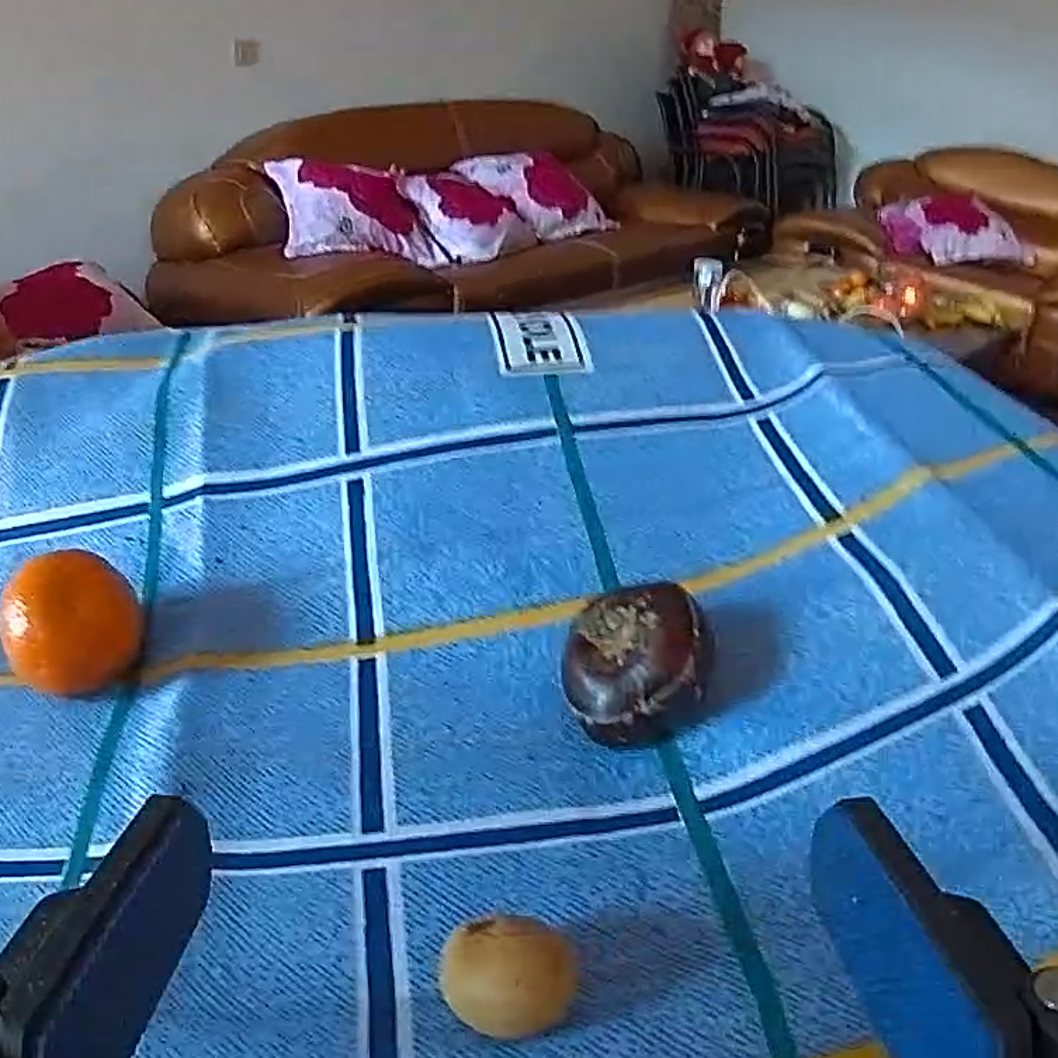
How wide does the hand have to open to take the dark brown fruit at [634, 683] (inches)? My estimate is 1.6 in.
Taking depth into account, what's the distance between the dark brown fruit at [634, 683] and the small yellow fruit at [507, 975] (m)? Estimated: 0.088 m.
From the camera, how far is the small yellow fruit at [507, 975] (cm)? Roughly 14.9 cm from the viewpoint.
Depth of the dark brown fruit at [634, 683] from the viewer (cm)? Approximately 21.5 cm.
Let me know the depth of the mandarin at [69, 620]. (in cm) The camera is 23.0 cm from the mandarin at [69, 620].
